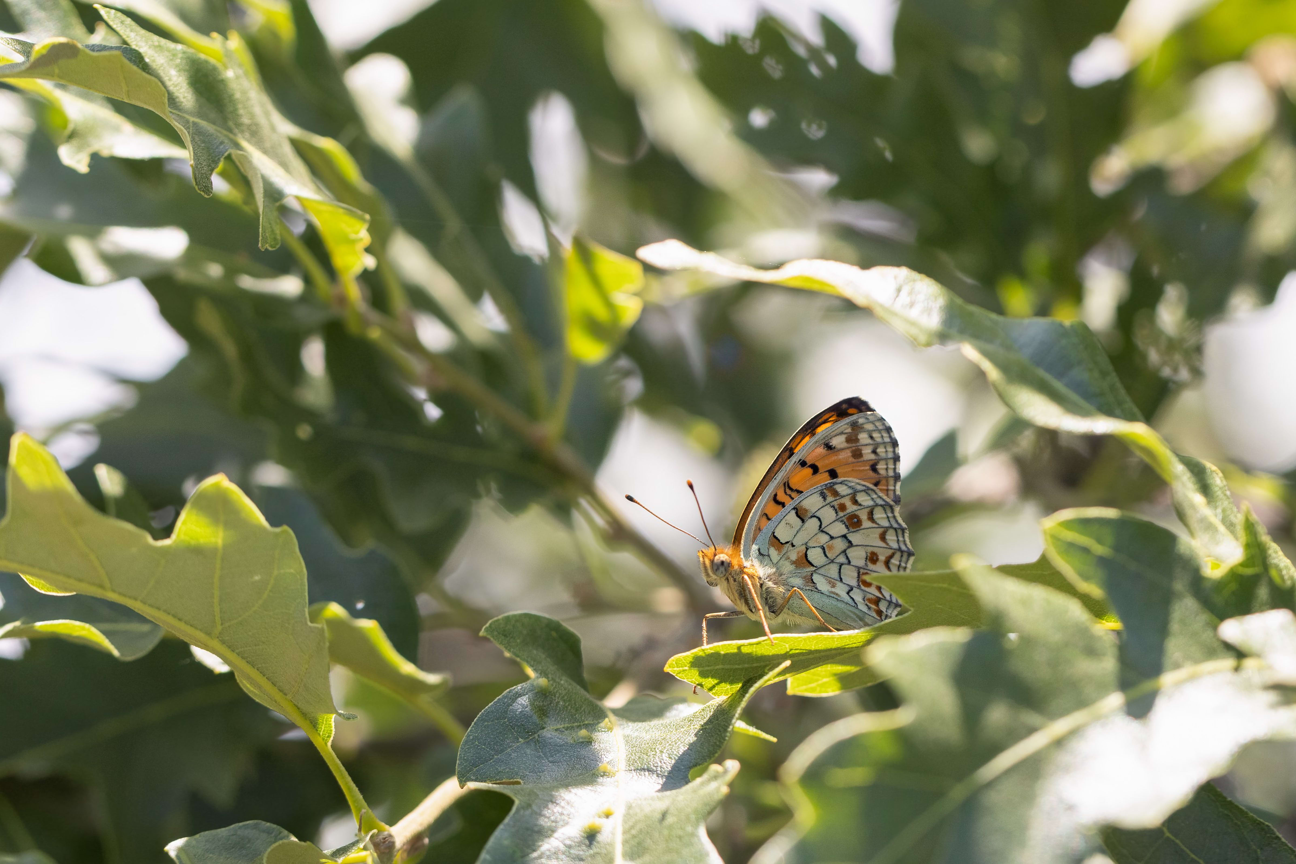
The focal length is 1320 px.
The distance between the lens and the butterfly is 21 cm.
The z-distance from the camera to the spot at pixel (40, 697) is 20 cm.
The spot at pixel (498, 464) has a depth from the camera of 23 cm.
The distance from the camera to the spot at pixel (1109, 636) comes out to 13 cm.
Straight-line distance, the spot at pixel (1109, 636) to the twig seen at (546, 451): 12 cm.
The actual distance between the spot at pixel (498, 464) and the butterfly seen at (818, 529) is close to 6 cm.
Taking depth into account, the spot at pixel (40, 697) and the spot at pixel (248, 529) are 8 cm apart.
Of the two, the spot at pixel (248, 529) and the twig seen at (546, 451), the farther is the twig seen at (546, 451).
